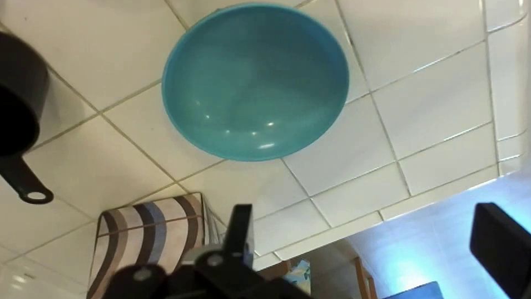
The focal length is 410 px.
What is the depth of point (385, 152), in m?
0.454
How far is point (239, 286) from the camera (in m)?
0.101
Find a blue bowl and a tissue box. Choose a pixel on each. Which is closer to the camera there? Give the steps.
Blue bowl: at (254, 76), depth ≈ 34.1 cm
Tissue box: at (151, 231), depth ≈ 42.0 cm
Comparison: 34.1 < 42.0
Answer: blue bowl
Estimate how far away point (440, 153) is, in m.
0.467
